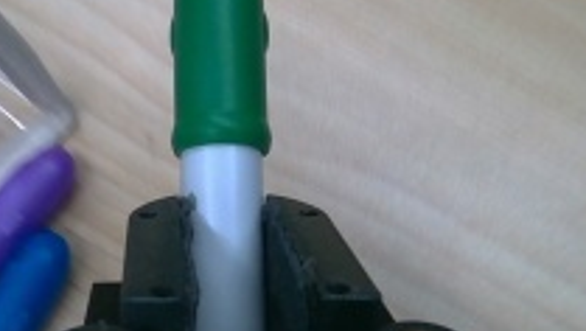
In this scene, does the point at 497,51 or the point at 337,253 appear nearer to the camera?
the point at 337,253

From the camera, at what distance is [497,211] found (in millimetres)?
181

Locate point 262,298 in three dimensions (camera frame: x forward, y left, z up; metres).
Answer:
(0.097, 0.005, -0.021)

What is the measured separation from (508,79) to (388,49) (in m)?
0.035

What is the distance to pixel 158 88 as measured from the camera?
7.25 inches

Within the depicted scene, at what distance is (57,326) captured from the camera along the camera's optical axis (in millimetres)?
157

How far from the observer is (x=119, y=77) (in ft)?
0.605

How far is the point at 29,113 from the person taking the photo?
0.577ft

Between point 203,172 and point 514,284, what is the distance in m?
0.106

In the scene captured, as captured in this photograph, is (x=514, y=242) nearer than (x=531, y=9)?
Yes

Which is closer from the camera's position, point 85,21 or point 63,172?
point 63,172

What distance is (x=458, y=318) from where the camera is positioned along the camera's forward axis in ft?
0.556

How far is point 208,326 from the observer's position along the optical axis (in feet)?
0.301

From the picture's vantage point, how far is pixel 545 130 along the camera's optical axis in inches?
7.52

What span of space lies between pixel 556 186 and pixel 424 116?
4.0 cm

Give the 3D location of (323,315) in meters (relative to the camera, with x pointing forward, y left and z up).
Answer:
(0.076, -0.004, -0.018)

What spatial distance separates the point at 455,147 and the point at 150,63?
9.3 centimetres
